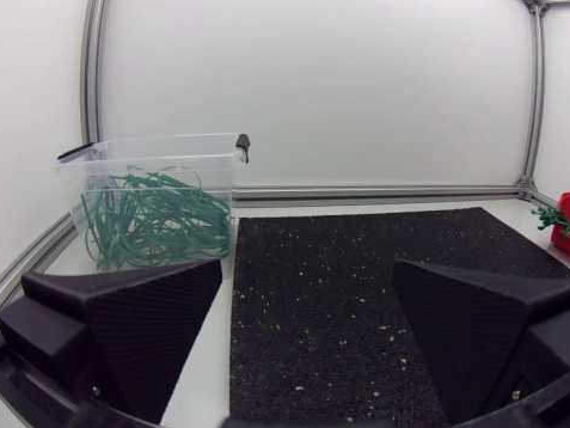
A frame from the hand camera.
Estimate how far the surface at x=239, y=200 lies from the bin located at x=157, y=203 in the physical scene. [meters] Number only.
0.303

Which object, the bin located at x=157, y=203 or the surface at x=239, y=200, has more distance to the camera?
surface at x=239, y=200

Guess how far the surface at x=344, y=145 is from the lens. [meters] Number only.
0.619

I'd like the distance from the camera to the surface at x=275, y=366. [meters] Number only.
0.226

Determine whether the surface at x=421, y=156 is positioned at a distance of less than 0.8 m from the camera.
Yes

Distance from camera to the surface at x=477, y=96 minus distance to the surface at x=344, y=367: what is it in meters? Number only.
0.365

Tell me the distance from the viewpoint to the surface at x=397, y=93. [meters] Number only.
0.575

